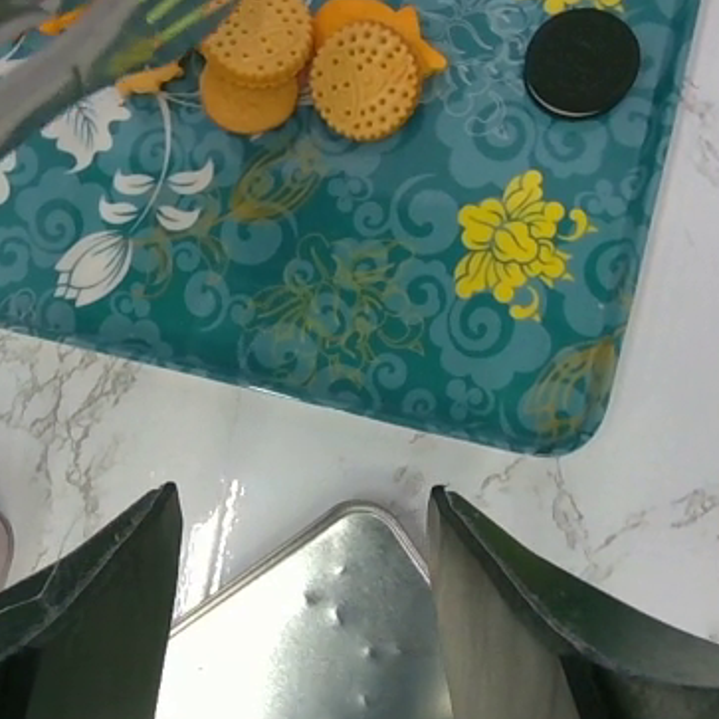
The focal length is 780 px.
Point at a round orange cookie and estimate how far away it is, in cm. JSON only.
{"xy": [363, 78], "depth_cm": 32.8}
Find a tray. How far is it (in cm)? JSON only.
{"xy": [302, 262], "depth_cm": 34.5}
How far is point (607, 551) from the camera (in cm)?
31.0
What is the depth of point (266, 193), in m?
0.352
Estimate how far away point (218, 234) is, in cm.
35.5
